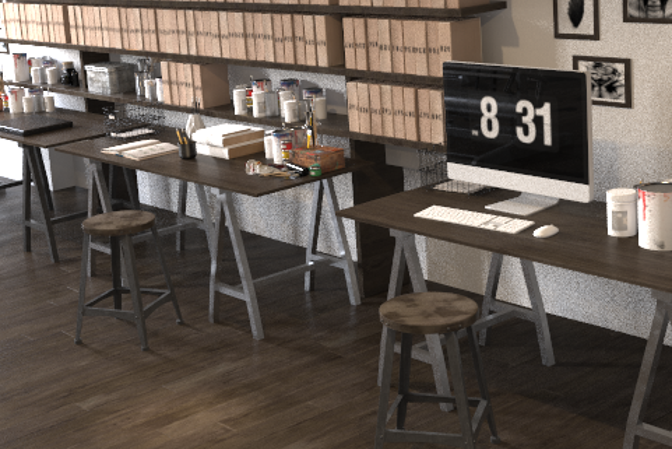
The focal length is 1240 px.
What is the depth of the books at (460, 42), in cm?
490.6
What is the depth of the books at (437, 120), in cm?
501.2
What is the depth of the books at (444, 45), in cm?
495.7
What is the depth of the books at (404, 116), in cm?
519.0
